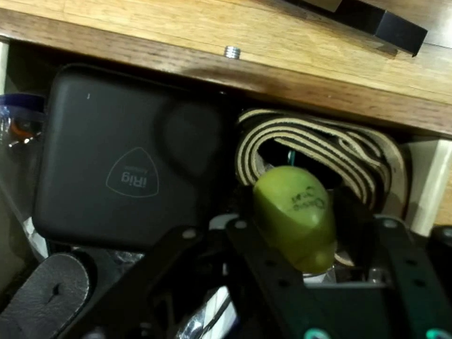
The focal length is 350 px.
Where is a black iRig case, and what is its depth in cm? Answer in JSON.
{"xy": [130, 165], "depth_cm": 22.1}
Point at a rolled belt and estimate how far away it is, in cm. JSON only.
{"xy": [328, 146], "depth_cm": 23.8}
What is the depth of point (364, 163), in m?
0.25
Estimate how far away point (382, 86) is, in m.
1.12
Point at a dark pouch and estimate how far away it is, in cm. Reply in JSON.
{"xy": [46, 292], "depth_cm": 25.7}
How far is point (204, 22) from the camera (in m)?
1.15
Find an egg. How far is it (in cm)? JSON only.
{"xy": [298, 212], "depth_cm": 15.3}
